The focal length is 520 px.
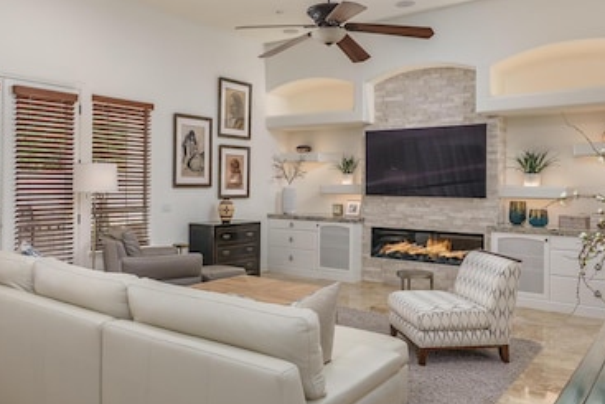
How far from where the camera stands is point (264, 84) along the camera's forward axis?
7.96 metres

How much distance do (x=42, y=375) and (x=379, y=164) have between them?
5.41m

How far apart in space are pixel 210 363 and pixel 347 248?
5473 millimetres

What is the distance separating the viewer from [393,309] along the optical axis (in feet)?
14.7

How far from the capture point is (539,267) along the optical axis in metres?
5.96

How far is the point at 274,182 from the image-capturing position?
26.9ft

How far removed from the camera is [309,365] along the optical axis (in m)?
1.91

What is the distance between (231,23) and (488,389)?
5.28m

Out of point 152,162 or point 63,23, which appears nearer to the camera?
point 63,23

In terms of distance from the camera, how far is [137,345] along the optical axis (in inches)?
83.0

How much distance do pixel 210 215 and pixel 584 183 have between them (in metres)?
4.47

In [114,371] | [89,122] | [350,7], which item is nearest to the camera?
[114,371]

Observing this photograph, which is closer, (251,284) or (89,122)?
(251,284)

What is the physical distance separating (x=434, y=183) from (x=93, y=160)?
4.12m

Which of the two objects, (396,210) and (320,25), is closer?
(320,25)

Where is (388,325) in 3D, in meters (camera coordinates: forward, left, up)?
(5.08, -0.78, -1.15)

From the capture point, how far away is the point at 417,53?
6.59 meters

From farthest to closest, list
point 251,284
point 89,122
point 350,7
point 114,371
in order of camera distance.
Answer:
point 89,122 > point 251,284 > point 350,7 > point 114,371

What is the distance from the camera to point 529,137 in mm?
6502

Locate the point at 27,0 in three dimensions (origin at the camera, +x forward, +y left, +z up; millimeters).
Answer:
(4798, 2700, 1972)

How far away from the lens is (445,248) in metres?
6.85

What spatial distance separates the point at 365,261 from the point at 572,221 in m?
2.50

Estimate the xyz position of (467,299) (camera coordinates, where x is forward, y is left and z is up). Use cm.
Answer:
(440, -129, -77)
